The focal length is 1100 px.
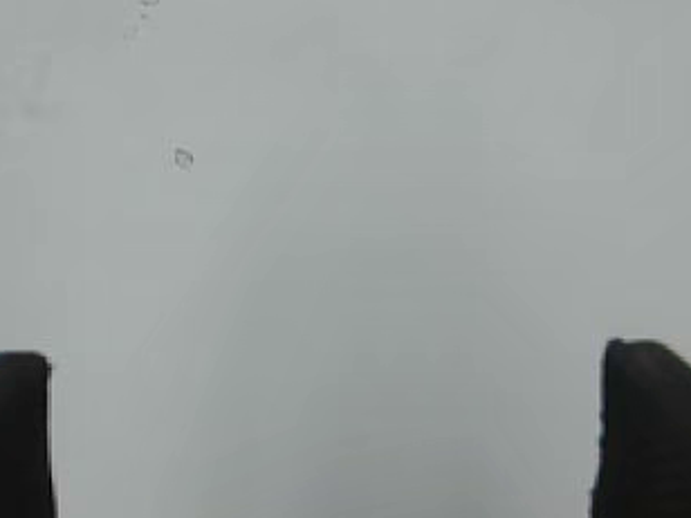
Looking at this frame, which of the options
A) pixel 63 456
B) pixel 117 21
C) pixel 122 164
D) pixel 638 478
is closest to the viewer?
pixel 638 478

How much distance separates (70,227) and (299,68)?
4.60 inches

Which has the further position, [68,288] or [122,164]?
[122,164]

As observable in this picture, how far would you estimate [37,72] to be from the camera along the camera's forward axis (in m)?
0.426

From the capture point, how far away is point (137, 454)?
34.7cm

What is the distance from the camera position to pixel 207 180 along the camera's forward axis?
1.338 feet

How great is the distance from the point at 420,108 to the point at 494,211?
56 mm

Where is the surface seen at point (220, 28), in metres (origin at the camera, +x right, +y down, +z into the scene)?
(-0.052, -0.096, 0.451)

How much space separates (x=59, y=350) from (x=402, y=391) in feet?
0.373

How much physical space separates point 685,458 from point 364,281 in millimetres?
297

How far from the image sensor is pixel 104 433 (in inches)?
13.72

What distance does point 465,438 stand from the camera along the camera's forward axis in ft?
1.193

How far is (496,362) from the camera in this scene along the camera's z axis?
38.0 centimetres

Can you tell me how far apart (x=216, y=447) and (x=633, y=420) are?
25.6cm

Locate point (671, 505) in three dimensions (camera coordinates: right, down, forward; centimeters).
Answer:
(2.9, 2.2, 10.0)

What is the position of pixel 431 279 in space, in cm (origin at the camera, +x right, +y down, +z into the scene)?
(3.1, 0.7, 39.6)

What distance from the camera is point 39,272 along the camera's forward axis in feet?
1.239

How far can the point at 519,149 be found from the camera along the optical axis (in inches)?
17.12

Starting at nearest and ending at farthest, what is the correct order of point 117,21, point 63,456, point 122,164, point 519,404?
point 63,456, point 519,404, point 122,164, point 117,21

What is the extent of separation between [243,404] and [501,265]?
109 mm

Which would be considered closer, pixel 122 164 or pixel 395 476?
pixel 395 476

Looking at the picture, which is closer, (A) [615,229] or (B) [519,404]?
(B) [519,404]

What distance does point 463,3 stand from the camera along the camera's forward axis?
0.477m
